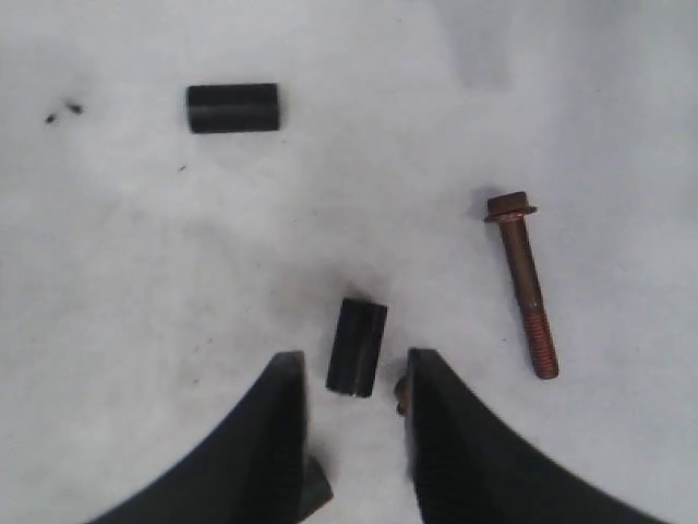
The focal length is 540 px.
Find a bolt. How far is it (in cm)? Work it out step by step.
Position in the image: (507, 210)
Edges: (508, 194), (531, 360)
Apparent span = sqrt((531 - 508)**2 + (360 - 194)**2) = 168 px
Physical span ~ 7.0 cm
Distance from the camera = focal length * physical span / apparent span = 540 * 7.0 / 168 = 22.5 cm
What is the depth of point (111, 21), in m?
0.21
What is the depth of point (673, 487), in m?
0.23
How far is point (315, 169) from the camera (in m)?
0.22
